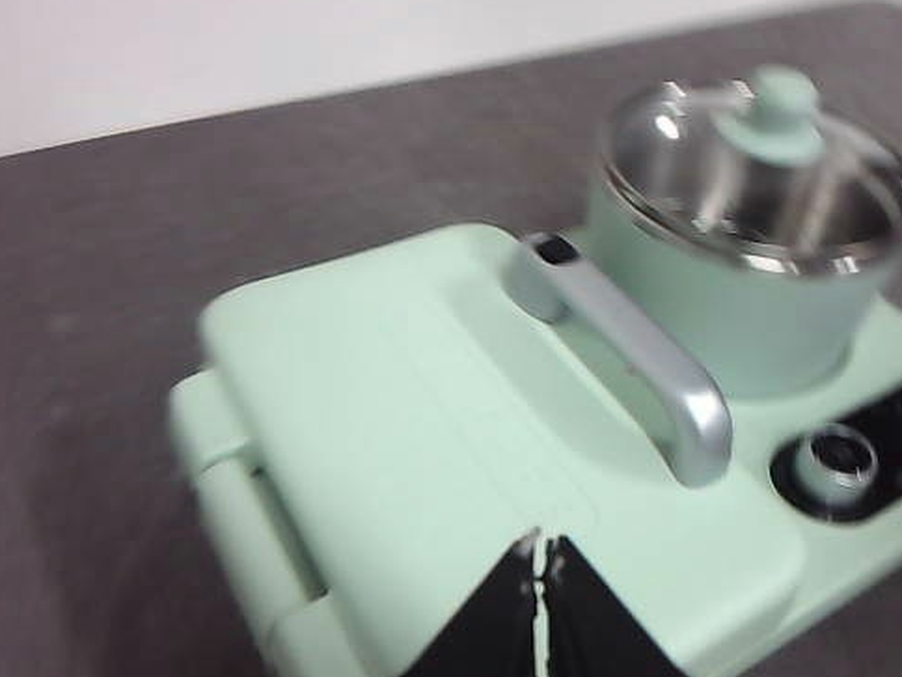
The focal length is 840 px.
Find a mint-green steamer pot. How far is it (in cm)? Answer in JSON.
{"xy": [737, 248], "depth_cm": 36.2}
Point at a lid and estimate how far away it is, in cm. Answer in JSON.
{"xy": [740, 170], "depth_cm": 41.0}
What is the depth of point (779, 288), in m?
0.368
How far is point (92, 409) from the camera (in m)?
0.448
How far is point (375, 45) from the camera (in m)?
0.714
